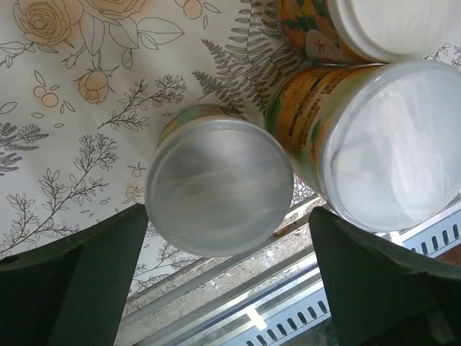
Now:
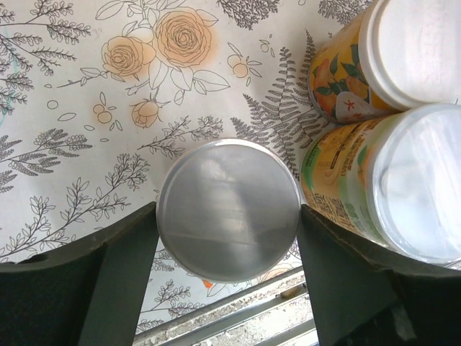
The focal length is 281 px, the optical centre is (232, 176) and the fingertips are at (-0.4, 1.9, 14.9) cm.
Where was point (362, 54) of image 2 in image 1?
out of view
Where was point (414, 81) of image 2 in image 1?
[392, 27]
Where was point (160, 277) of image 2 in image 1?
[157, 241]
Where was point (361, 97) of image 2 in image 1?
[331, 40]
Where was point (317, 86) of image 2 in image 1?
[284, 17]
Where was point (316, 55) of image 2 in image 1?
out of view
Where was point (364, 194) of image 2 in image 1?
[316, 176]
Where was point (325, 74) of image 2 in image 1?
[291, 6]
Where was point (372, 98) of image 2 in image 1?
[342, 45]
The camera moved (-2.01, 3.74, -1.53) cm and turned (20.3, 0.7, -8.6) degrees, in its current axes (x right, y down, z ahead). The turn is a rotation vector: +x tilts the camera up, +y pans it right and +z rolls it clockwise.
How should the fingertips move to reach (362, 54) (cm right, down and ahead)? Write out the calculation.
Same point in image 1: out of view, so can't triangulate
Estimated depth ~ 13.8 cm
Right of the camera ~ 6.5 cm
Down from the camera ~ -6.1 cm
From the fingertips = (right, down, depth) - fingertips = (6.5, -6.1, 13.8) - (-0.4, 1.9, 14.9) = (6.9, -8.0, -1.1) cm
Between the fingers? no
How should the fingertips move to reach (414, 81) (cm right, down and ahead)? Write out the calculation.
Same point in image 1: (392, 27)
Lens distortion: small
With the camera's turn undone = (392, 27) rotated by (-20.3, -0.7, 8.6) degrees = (384, 160)
Parallax in y = 160 - 81 = 79 px
Pixels from centre = 160 - 176 = -16 px
Depth = (focal length * move down - pixels from centre * move ahead) / parallax = (281 * 3.74 - (-16) * (-1.53)) / 79 = (1050.94 - 24.48) / 79 = 1026.46 / 79 = 13.0 cm
Right of the camera ~ 8.6 cm
Down from the camera ~ -4.5 cm
From the fingertips = (right, down, depth) - fingertips = (8.6, -4.5, 13.0) - (-0.4, 1.9, 14.9) = (9.0, -6.4, -1.9) cm
Between the fingers? no
